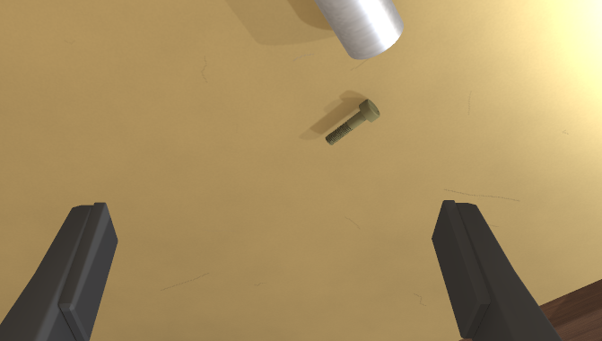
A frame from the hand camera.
Depth estimate for the bolt near (354,121), please.
Options: 4.0 inches | 7.1 inches
-> 7.1 inches
What is the depth value of the spot at pixel (355,165)?
Options: 8.0 inches | 5.0 inches
-> 8.0 inches
Would you say the spot at pixel (90,82) is behind the spot at pixel (291,217), depth-wise, from the camera's view?
Options: Yes | No
-> No
From the camera's viewpoint, is the spot at pixel (429,305) closer in than the spot at pixel (570,188)?
Options: Yes | No
-> No
Which one is closer up, the spot at pixel (144,121) or the spot at pixel (561,266)?
Options: the spot at pixel (144,121) | the spot at pixel (561,266)
-> the spot at pixel (144,121)
